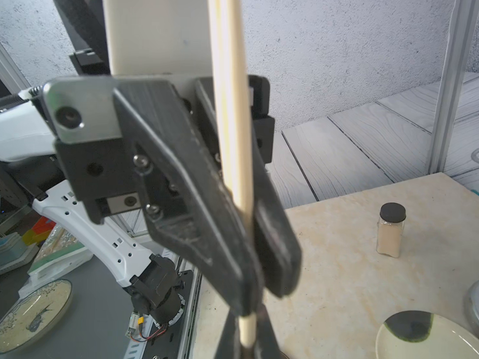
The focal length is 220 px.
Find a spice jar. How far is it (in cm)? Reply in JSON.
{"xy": [393, 210], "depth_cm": 42.4}
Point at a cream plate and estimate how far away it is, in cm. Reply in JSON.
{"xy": [421, 339], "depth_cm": 33.6}
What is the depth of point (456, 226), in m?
0.476
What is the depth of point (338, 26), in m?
0.482
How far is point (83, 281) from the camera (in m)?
0.626
